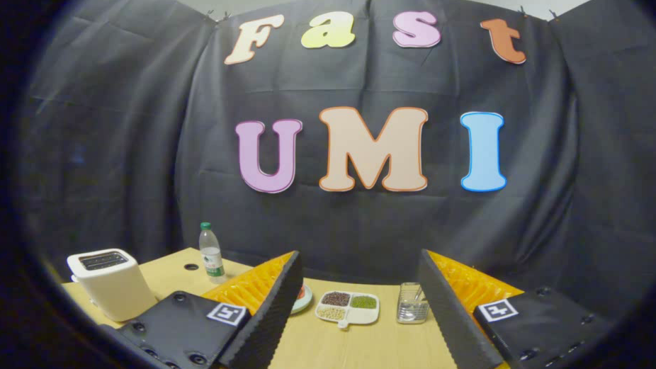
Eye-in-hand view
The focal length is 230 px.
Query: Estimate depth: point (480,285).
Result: approximately 85 mm
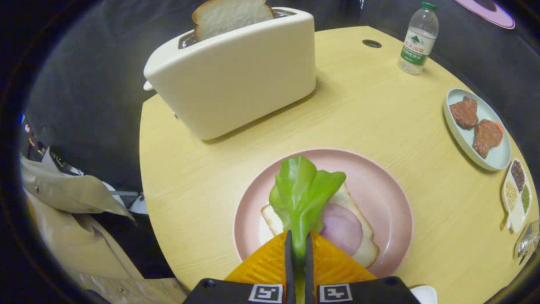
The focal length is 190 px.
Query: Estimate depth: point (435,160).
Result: approximately 208 mm
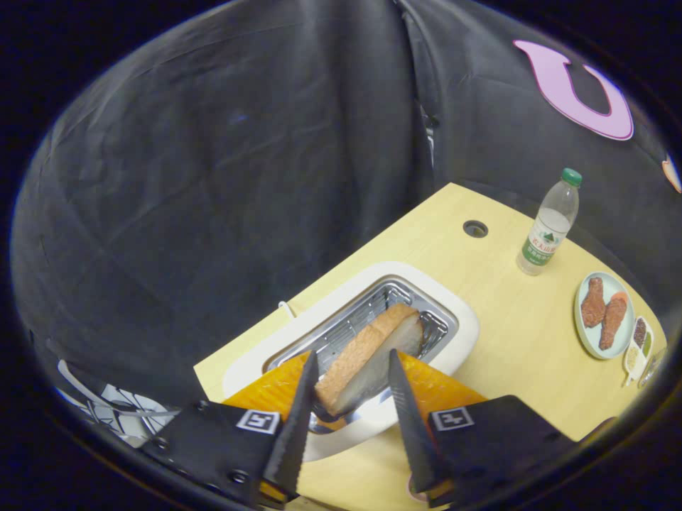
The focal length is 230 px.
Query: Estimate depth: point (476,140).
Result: approximately 458 mm
